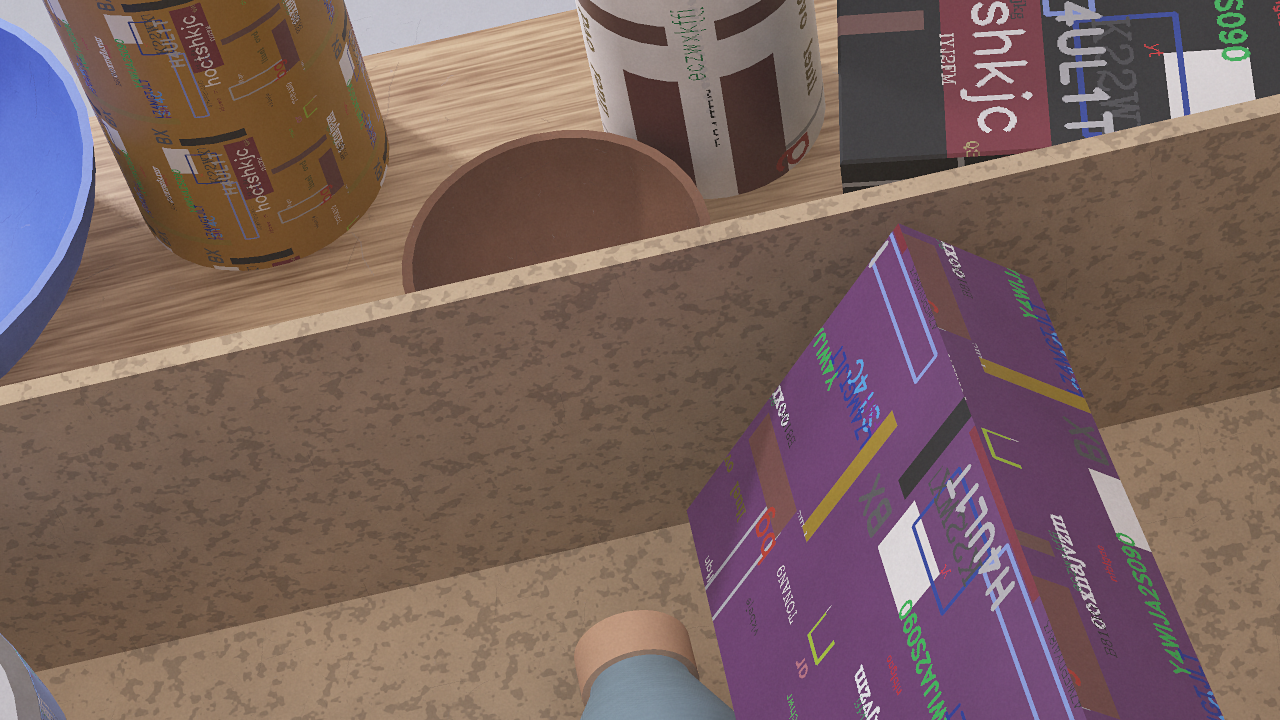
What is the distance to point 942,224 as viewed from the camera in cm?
61.7

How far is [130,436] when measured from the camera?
0.625m

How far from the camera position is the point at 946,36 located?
666 millimetres

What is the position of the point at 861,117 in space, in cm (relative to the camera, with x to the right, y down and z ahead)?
(5.6, -6.1, 65.4)

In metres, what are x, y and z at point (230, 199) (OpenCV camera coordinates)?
(-0.118, -0.046, 0.742)

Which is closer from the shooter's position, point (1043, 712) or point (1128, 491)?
point (1043, 712)

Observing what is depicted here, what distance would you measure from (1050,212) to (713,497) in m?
0.106

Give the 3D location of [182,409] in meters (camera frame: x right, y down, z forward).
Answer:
(-0.110, 0.012, 0.620)

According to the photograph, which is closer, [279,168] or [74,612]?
[74,612]

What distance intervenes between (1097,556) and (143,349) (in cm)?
35.0

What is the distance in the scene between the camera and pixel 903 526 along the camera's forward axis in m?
0.537

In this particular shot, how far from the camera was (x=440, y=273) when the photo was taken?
741 mm

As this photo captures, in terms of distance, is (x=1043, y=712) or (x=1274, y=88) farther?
(x=1274, y=88)

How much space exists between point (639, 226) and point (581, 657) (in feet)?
0.504

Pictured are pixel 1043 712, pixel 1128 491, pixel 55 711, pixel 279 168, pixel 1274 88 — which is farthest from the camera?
pixel 279 168

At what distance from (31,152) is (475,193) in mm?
144

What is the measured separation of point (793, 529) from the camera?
57.6cm

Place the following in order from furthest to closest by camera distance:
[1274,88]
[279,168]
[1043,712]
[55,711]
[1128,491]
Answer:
[279,168]
[1128,491]
[1274,88]
[55,711]
[1043,712]

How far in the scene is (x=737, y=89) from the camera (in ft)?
2.377

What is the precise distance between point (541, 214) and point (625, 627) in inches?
6.28

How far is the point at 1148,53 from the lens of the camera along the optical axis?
654mm

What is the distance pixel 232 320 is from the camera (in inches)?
30.17

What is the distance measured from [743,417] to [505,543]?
0.076 meters
